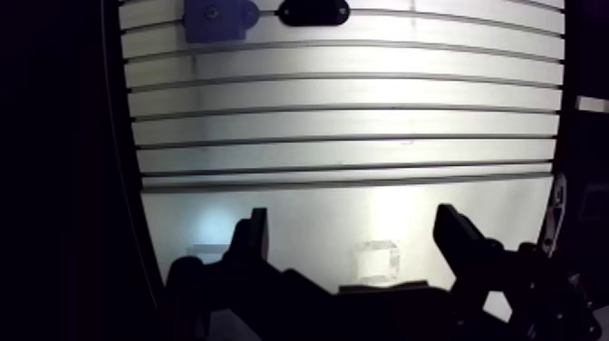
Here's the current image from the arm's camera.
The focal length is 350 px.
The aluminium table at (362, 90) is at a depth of 523 mm.
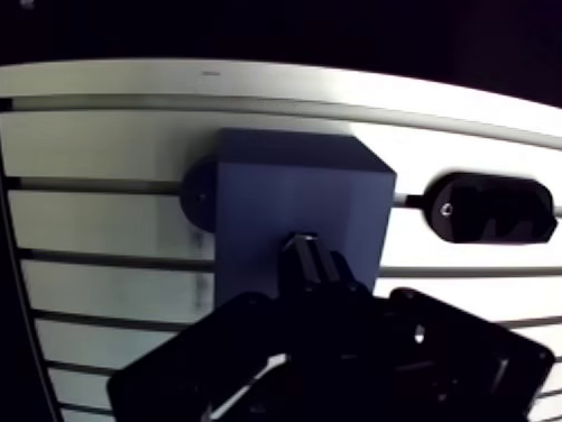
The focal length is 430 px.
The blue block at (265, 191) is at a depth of 174 mm.
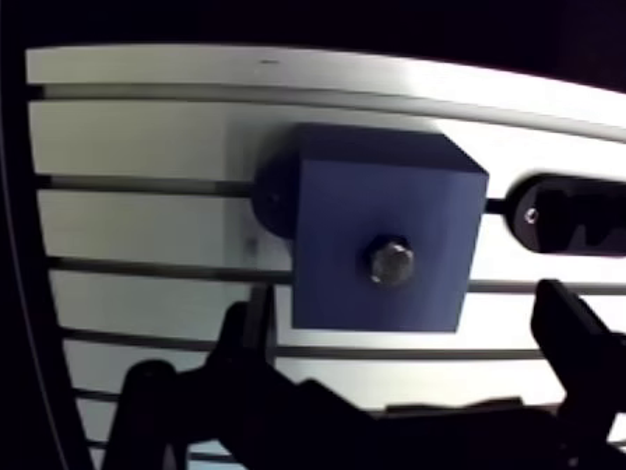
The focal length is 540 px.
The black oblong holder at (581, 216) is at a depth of 254 mm.
